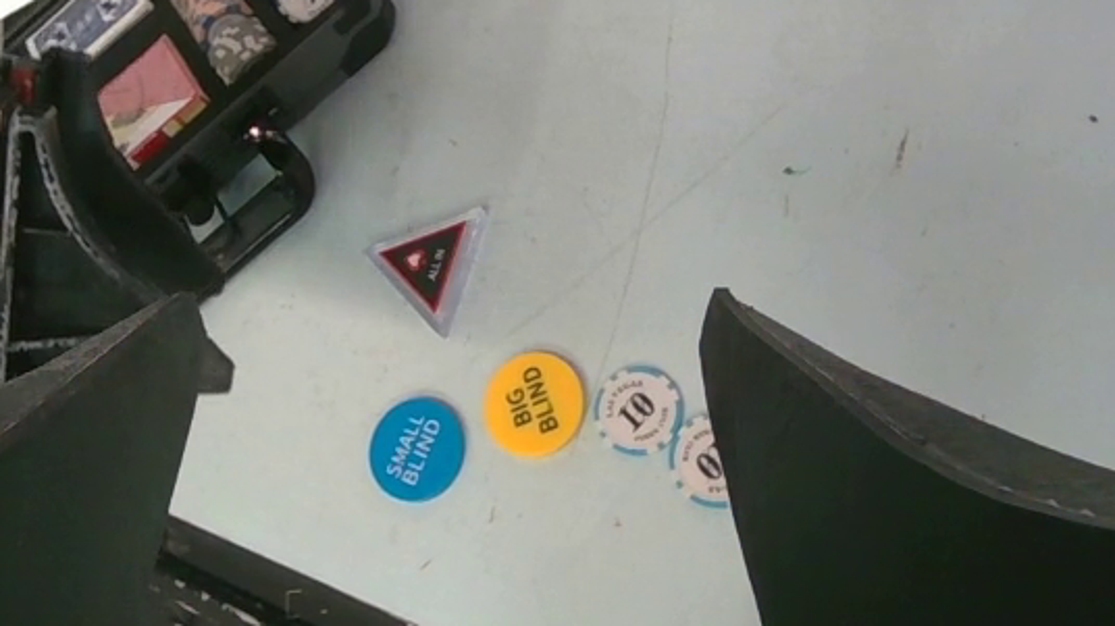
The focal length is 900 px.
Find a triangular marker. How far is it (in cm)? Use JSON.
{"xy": [421, 261], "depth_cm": 48.8}
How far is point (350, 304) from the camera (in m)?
0.498
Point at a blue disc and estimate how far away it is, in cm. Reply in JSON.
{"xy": [421, 437], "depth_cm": 44.3}
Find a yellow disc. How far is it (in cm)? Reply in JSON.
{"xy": [531, 396], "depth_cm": 42.8}
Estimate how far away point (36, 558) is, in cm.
9.0
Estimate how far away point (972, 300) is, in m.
0.372
